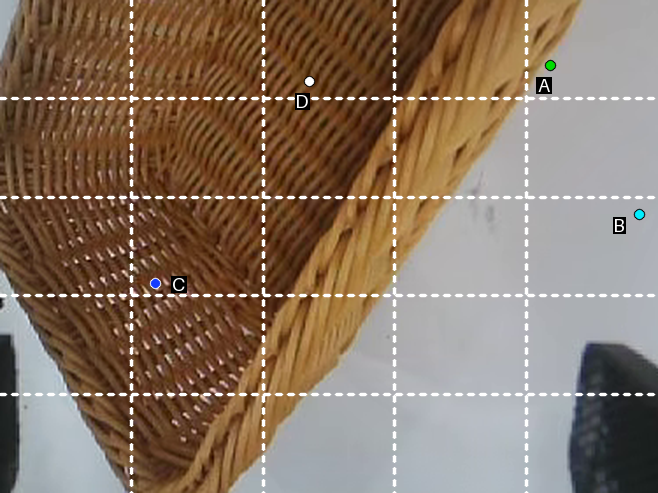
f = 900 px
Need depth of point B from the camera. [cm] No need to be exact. 27
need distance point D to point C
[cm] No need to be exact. 10
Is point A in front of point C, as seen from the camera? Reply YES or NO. YES
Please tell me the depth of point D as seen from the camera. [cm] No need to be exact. 34
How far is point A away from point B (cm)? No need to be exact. 5
